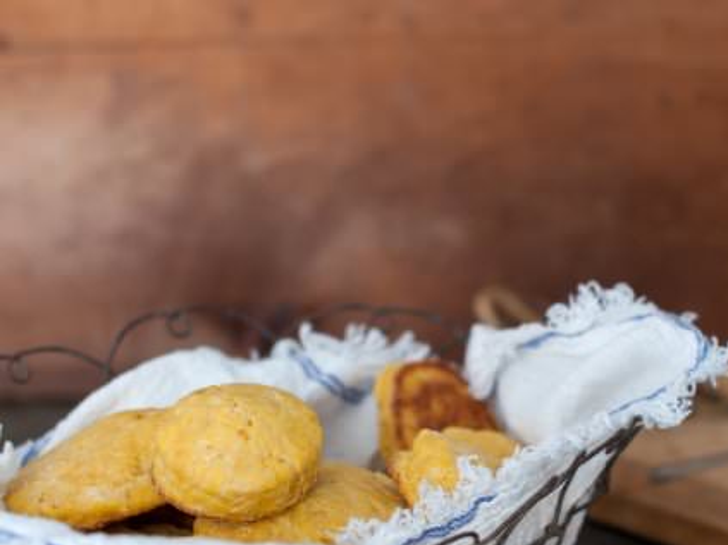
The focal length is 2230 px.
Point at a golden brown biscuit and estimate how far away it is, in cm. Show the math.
Position in the image: (317, 509)
Edges: (195, 533), (394, 487)
Size in pixels = √((394 - 195)² + (533 - 487)²) = 204 px
Real size ≈ 6.8 cm
Distance = focal length · real size / size in pixels = 2230 · 6.8 / 204 = 74.3 cm
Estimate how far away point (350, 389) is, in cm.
88.0
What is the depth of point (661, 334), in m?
0.80
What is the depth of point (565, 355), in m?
0.85
